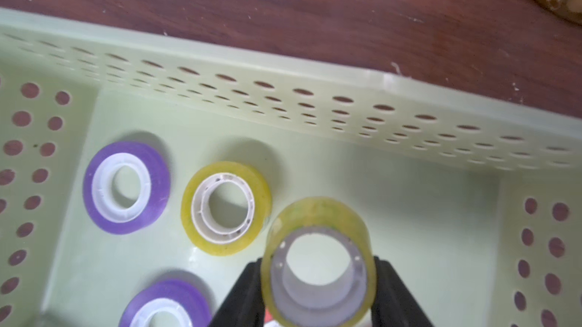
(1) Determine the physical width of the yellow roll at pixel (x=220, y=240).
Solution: I'd put it at 5.1 centimeters.
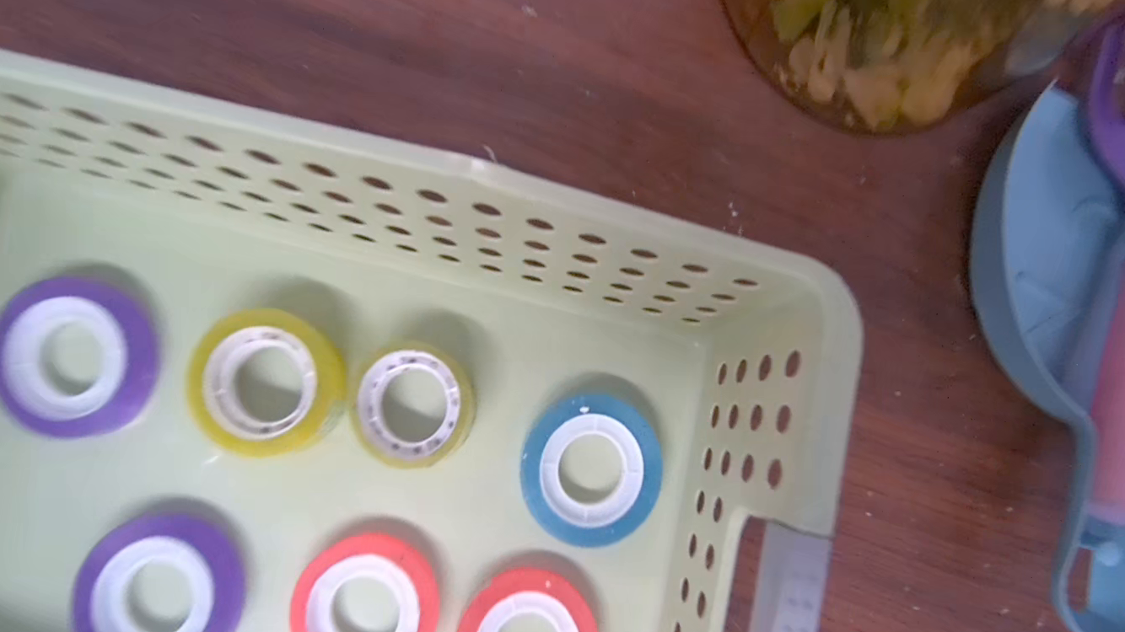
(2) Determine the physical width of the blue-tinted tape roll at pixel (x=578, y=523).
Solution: I'd put it at 5.6 centimeters.
